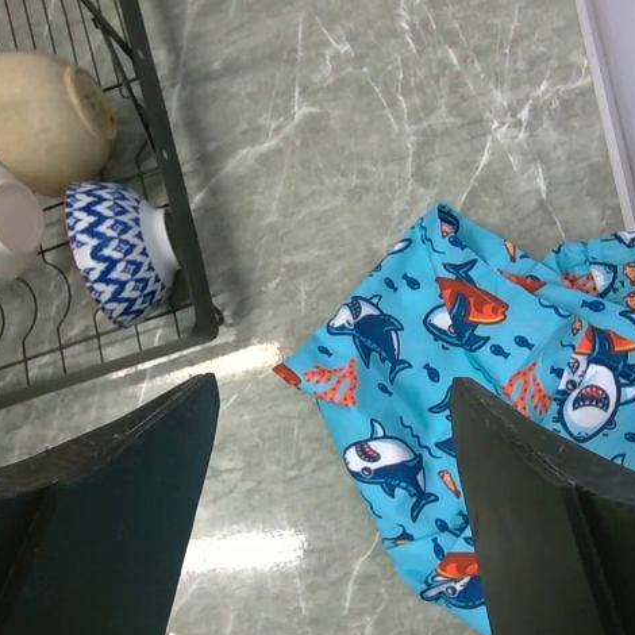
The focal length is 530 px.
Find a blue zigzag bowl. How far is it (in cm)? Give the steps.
Location: (118, 235)
Edge pixels: (103, 183), (143, 318)
Size in the image = √((143 - 103)² + (318 - 183)²) = 141 px
True size ≈ 10.2 cm
Depth = focal length · true size / size in the image = 530 · 10.2 / 141 = 38.3 cm
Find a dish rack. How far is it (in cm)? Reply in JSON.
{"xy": [22, 343], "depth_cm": 47.9}
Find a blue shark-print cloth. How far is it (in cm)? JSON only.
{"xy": [574, 337], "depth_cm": 38.1}
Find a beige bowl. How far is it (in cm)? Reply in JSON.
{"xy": [43, 114], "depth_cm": 39.7}
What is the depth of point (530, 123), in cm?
45.3
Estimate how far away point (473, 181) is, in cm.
45.3
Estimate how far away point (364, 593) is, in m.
0.426
